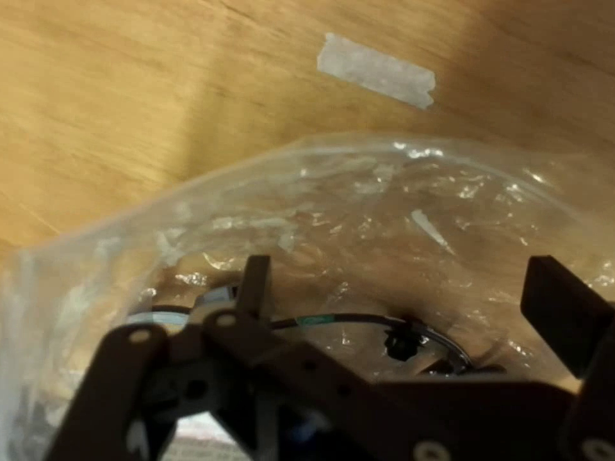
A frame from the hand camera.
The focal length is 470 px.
Distance to the spot at <93, 259> exceeds distance to the spot at <64, 420> by how much, in centimetres? Leave out the unit.
16.2
how far away is the pale tape strip at <377, 70> from the camera in this shot
(Unit: centimetres) Leave out the unit.
16.0
What's the z-distance of the spot at <425, 162> from the camera, in centimetres? Leave out the unit.
17.4
